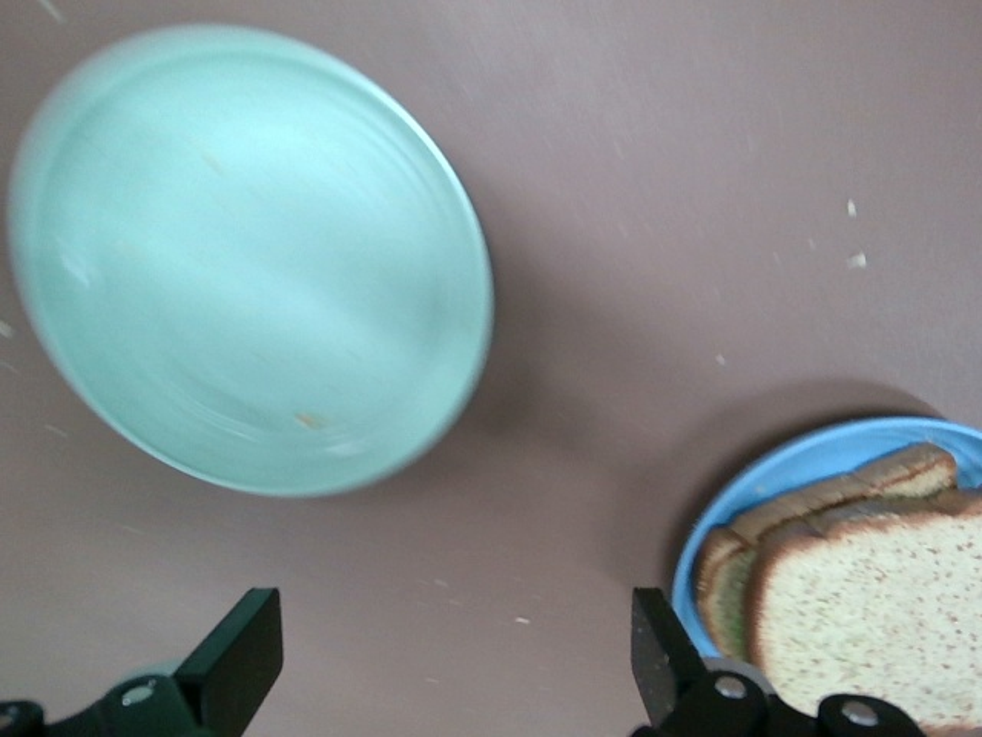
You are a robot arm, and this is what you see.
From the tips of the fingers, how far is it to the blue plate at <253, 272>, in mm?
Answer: 183 millimeters
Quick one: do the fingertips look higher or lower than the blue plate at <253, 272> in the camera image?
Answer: lower
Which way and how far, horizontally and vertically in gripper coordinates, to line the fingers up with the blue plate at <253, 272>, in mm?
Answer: left: 101 millimeters, up: 99 millimeters
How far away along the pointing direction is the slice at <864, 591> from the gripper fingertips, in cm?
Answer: 10.3 centimeters
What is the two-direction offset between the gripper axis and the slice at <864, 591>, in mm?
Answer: right: 180 millimeters, down: 47 millimeters
